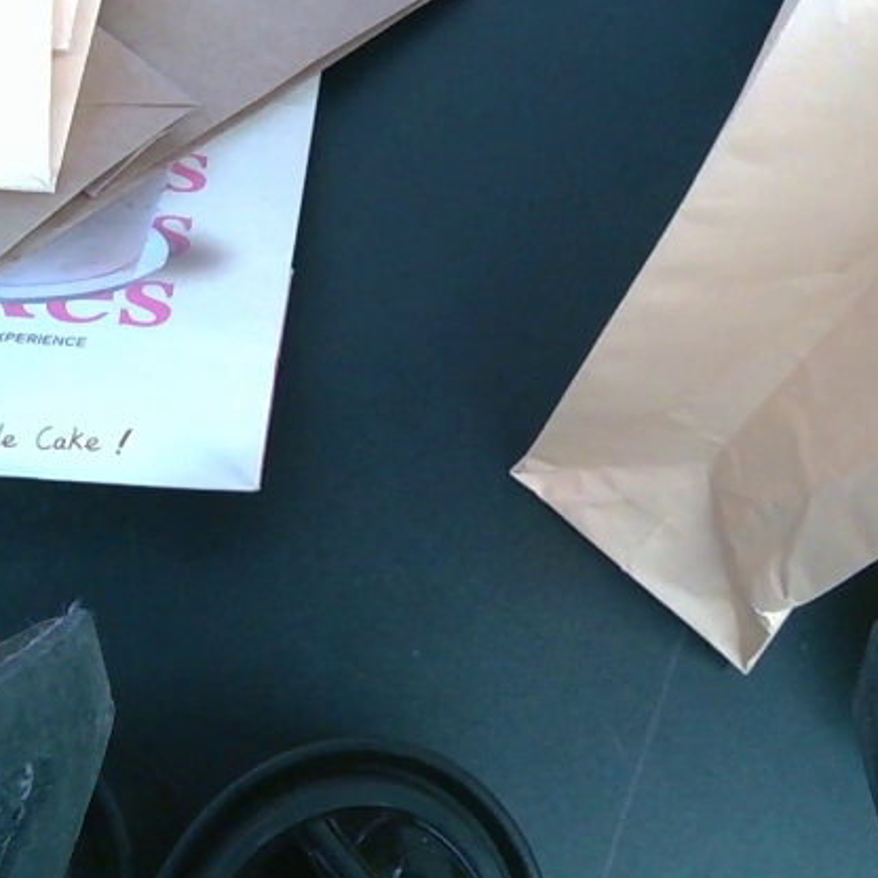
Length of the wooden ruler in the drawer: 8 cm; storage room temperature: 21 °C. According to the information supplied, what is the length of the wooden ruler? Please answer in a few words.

8 cm

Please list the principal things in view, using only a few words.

Paper bags, dark surface, gripper fingers, round black object

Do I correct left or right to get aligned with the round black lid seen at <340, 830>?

Left, that's it.

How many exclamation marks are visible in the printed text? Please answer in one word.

One

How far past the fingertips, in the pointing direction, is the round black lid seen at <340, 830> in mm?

Around 42 millimeters to go.

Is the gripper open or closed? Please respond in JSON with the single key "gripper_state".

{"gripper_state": "open"}

